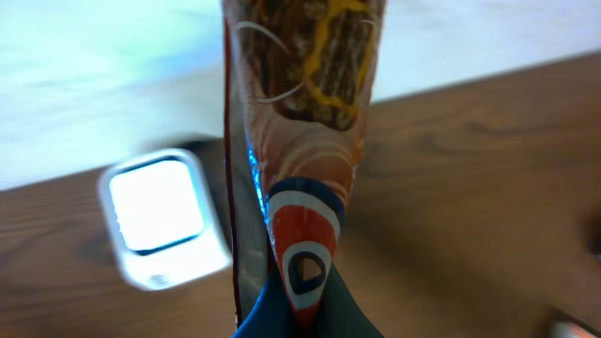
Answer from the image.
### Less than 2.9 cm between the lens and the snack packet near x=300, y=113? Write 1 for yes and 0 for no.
0

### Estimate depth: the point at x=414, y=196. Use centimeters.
37.0

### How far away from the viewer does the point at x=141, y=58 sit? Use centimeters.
24.7

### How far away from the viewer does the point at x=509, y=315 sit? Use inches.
12.2

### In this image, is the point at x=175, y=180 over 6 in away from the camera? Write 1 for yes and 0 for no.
1

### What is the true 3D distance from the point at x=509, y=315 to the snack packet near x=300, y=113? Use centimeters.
36.4

